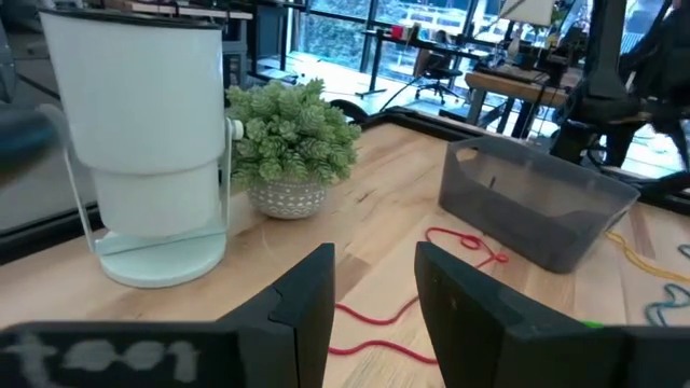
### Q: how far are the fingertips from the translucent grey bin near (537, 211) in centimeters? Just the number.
32.3

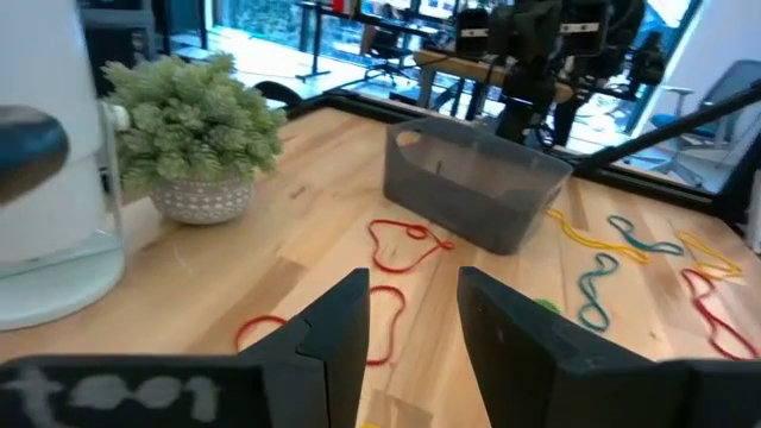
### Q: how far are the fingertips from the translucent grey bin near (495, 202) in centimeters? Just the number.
29.9

